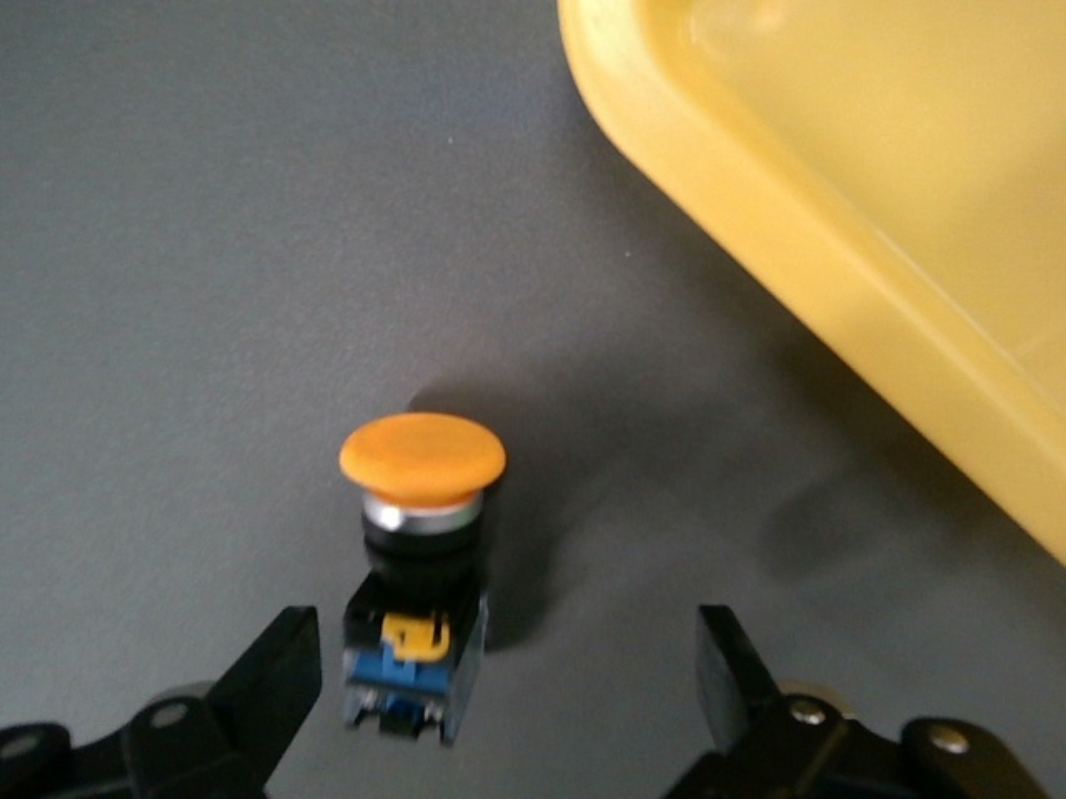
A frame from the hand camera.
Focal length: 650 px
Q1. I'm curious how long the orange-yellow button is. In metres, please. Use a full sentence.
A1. Based on the photo, the length of the orange-yellow button is estimated at 0.039 meters.

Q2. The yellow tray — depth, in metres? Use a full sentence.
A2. The yellow tray has a depth from the camera of 0.138 meters.

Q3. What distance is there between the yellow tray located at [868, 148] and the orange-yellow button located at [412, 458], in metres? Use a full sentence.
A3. The distance of the yellow tray located at [868, 148] from the orange-yellow button located at [412, 458] is about 0.122 meters.

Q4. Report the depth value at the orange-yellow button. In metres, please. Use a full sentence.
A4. Measured from the camera, the orange-yellow button is 0.149 meters away.

